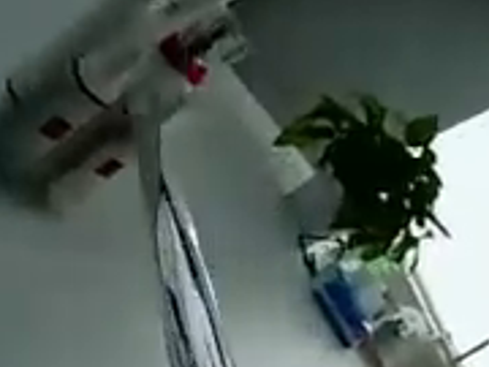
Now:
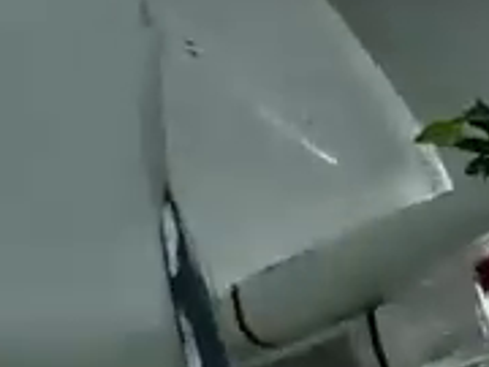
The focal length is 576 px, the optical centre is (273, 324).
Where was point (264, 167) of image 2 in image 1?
hidden
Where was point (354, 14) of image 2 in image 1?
[241, 56]
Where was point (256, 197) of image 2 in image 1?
hidden
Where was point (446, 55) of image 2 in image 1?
[327, 89]
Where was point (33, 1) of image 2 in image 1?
out of view
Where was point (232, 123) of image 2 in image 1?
hidden
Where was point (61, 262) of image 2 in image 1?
out of view
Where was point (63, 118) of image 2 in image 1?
out of view
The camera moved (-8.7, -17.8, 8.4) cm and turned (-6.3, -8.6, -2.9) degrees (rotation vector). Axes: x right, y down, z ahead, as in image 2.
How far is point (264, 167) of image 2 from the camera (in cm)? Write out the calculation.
Same point in image 1: hidden, so can't triangulate
Depth ≈ 40.4 cm
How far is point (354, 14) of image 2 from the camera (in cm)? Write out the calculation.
Same point in image 1: (241, 56)
Lens distortion: too large to triangulate
Depth ≈ 253.3 cm
